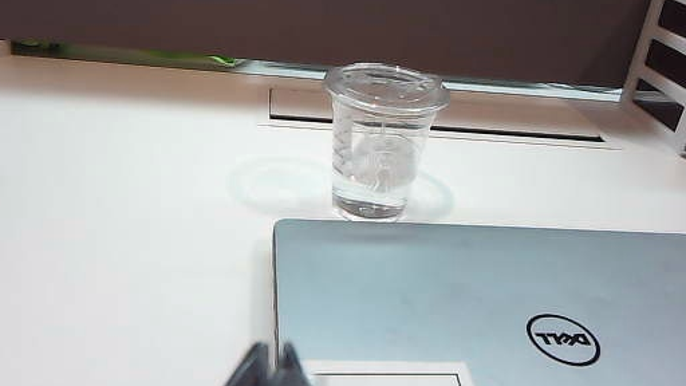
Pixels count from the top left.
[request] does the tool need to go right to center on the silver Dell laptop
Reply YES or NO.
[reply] YES.
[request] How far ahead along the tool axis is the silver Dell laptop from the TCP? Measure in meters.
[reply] About 0.18 metres.
